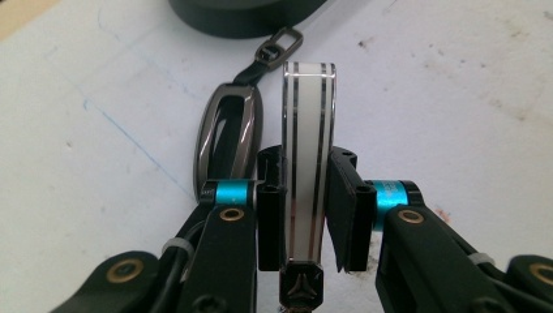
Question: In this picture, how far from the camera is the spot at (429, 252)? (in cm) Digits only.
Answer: 5.8

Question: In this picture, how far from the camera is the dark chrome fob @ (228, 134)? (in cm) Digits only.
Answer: 18.3

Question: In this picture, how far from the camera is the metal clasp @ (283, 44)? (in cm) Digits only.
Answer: 22.3

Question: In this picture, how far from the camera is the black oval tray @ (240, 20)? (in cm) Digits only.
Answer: 21.0

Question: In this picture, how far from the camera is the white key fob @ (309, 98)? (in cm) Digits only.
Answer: 9.0

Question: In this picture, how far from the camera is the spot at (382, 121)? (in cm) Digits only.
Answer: 19.5

